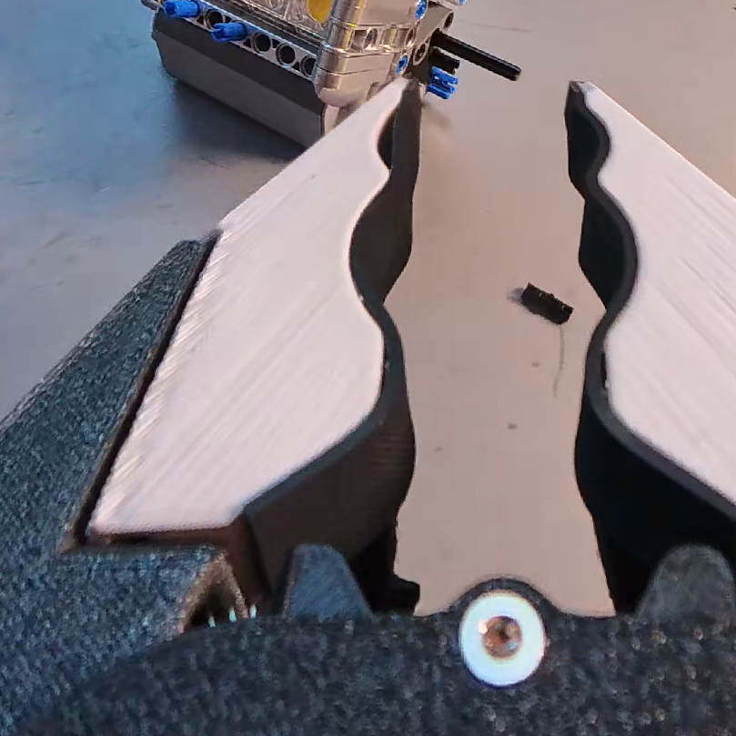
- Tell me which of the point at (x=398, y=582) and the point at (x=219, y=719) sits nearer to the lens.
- Looks like the point at (x=219, y=719).
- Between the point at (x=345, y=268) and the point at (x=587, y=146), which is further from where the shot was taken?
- The point at (x=587, y=146), I'd say.
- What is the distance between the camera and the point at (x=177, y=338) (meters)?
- Estimated at 0.088 meters.
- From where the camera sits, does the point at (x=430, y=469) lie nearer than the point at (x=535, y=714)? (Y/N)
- N
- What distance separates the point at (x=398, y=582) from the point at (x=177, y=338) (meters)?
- Roughly 0.124 meters.
